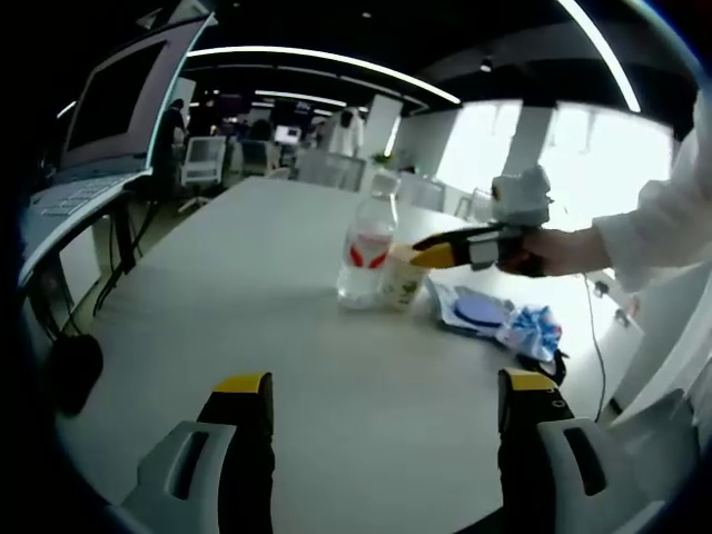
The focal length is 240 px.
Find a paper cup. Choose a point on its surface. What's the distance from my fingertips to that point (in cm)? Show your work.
Where the fingertips would meet: pixel (373, 364), depth ≈ 12.4 cm
Paper cup: pixel (402, 280), depth ≈ 31.3 cm
Forward = object depth − fingertip depth = 31.3 − 12.4 = 18.9 cm
Right of the fingertips ≈ 3.4 cm
Down from the fingertips ≈ -4.0 cm
Distance = √(forward² + right² + down²) = √(18.9² + 3.4² + (-4.0)²) = 19.6 cm
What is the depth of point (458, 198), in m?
3.70
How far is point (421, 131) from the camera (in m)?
4.97
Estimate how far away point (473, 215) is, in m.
1.92
